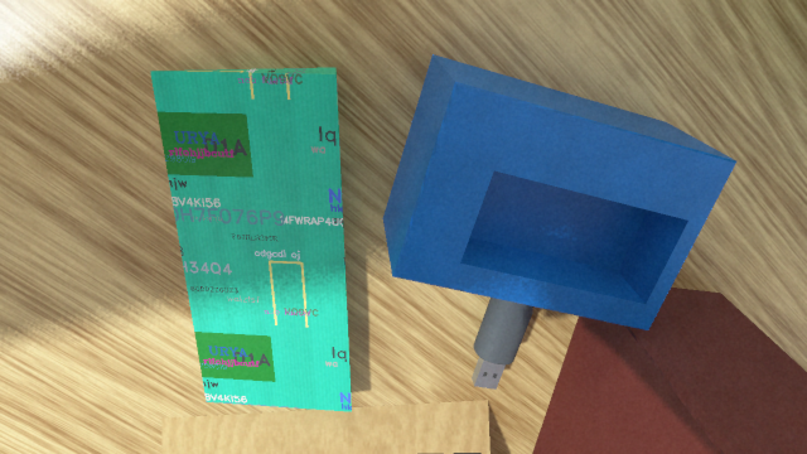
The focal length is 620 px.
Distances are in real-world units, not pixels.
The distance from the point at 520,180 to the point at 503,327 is 5.3 cm.
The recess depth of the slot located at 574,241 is 1.9 cm.
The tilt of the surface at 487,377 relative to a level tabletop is 0 degrees.
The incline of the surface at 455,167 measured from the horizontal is 0 degrees.
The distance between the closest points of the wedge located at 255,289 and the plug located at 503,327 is 4.2 cm.
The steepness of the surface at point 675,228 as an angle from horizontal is 89 degrees.
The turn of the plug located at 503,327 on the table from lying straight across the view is 75 degrees.
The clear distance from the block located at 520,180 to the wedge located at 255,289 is 1.2 cm.
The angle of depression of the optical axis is 65 degrees.
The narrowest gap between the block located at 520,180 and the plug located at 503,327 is 1.1 cm.
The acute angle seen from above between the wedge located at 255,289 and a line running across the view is 90 degrees.
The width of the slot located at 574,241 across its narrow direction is 2.6 cm.
